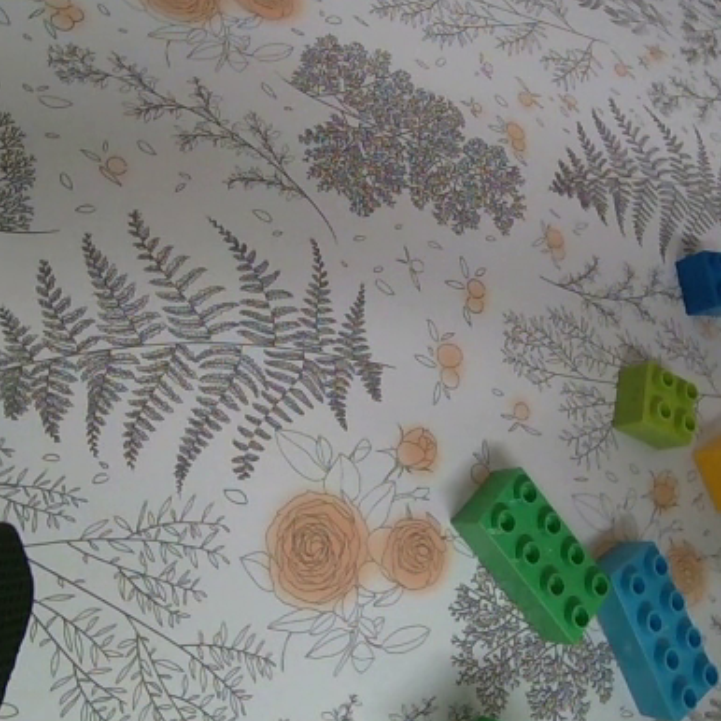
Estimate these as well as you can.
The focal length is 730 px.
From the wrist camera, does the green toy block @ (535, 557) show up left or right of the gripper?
Aligning the TCP with the green toy block @ (535, 557) requires a shift to the right.
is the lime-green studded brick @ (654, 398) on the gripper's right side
Yes
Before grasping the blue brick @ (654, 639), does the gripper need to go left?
No
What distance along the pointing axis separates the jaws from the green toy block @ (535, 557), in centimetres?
The approach depth from the fingertips to the green toy block @ (535, 557) is about 14.0 cm.
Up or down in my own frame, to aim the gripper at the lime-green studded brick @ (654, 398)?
To aim directly at the lime-green studded brick @ (654, 398), the end effector must shift, in its own frame, down.
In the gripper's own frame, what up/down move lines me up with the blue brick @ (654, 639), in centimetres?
The gripper's vertical error to the blue brick @ (654, 639), expressed in its own frame, is 19.0 cm down.
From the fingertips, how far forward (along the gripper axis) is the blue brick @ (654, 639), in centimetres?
The forward offset of the blue brick @ (654, 639) from the gripper's fingertips along the approach axis is 13.6 cm.
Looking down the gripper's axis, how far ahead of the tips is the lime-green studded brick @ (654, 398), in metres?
The along-axis distance from the fingertips to the lime-green studded brick @ (654, 398) works out to 0.215 m.
